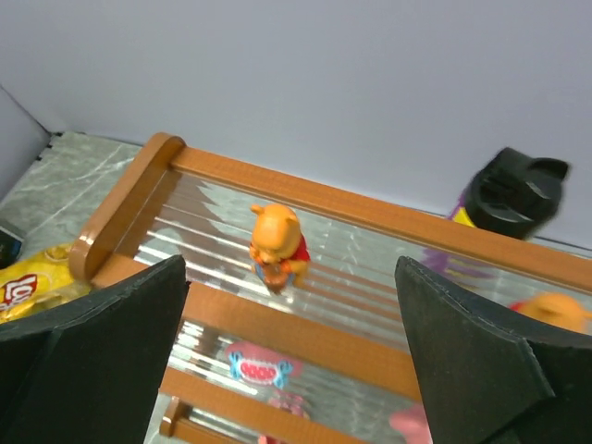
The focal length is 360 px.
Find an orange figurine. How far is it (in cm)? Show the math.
Location: (278, 252)
Endpoints: (250, 253), (303, 238)
Size in pixels = √((303 − 250)² + (253 − 238)²) = 55 px
Actual size ≈ 2.8 cm
Distance from the camera = focal length × actual size ÷ size in pixels = 360 × 2.8 ÷ 55 = 18.3 cm
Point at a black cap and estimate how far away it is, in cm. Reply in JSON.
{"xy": [512, 196], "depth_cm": 26.2}
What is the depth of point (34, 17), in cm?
44.5
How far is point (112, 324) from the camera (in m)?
0.093
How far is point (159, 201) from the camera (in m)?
0.239
